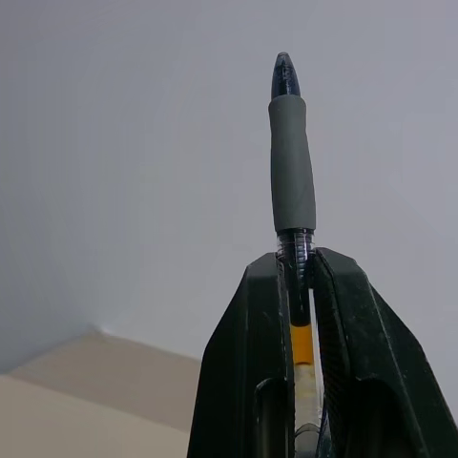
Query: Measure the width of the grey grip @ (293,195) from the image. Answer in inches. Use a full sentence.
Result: For the grey grip @ (293,195), the width is 0.5 in.
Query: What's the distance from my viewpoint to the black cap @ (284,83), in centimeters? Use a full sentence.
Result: From the viewpoint of this photo, the black cap @ (284,83) is 12.0 cm away.
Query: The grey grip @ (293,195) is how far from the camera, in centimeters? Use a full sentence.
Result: The grey grip @ (293,195) has a depth from the camera of 10.7 cm.
